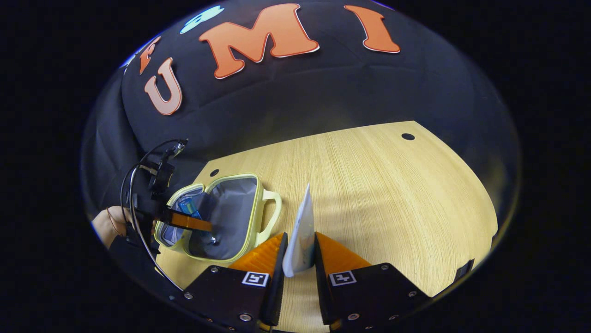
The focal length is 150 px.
camera to the wooden table at (x=393, y=199) distance pls
A) 523 millimeters
B) 303 millimeters
B) 303 millimeters
camera to the surface at (x=296, y=104) distance pls
A) 1945 millimeters
B) 986 millimeters
C) 500 millimeters
C) 500 millimeters
camera to the surface at (x=219, y=259) distance pls
A) 555 millimeters
B) 256 millimeters
B) 256 millimeters
camera to the flat white tube at (x=302, y=222) distance pls
A) 74 millimeters
B) 118 millimeters
C) 189 millimeters
B) 118 millimeters
camera to the surface at (x=231, y=94) distance pls
A) 444 millimeters
B) 216 millimeters
A) 444 millimeters
camera to the surface at (x=280, y=238) distance pls
A) 130 millimeters
B) 328 millimeters
C) 522 millimeters
D) 207 millimeters
A) 130 millimeters
When you look at this photo, can you tell me which of the two, the surface at (x=371, y=211) or the surface at (x=244, y=116), is positioned farther away from the camera that took it?
A) the surface at (x=244, y=116)
B) the surface at (x=371, y=211)
A) the surface at (x=244, y=116)
